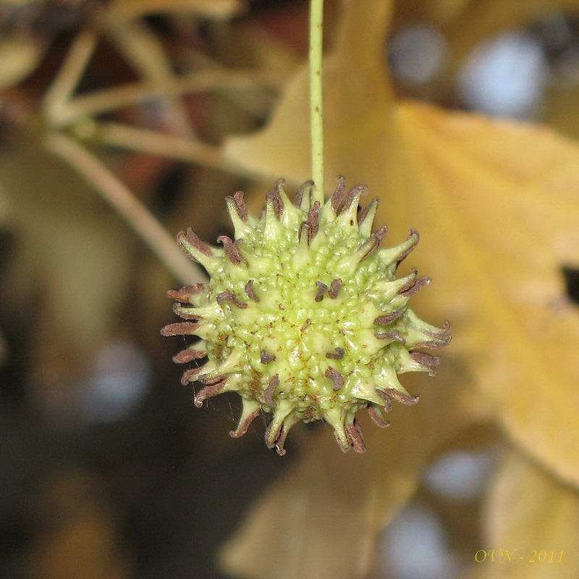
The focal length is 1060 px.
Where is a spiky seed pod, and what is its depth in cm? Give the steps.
Position in the image: (305, 316)
Endpoints: (179, 234), (417, 399)
Apparent span = sqrt((417 - 179)^2 + (399 - 234)^2) = 290 px
Actual span: about 3.1 cm
Distance from the camera = focal length * actual span / apparent span = 1060 * 3.1 / 290 = 11.3 cm
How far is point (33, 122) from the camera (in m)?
0.163
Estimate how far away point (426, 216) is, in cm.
14.9
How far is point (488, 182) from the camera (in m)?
0.149
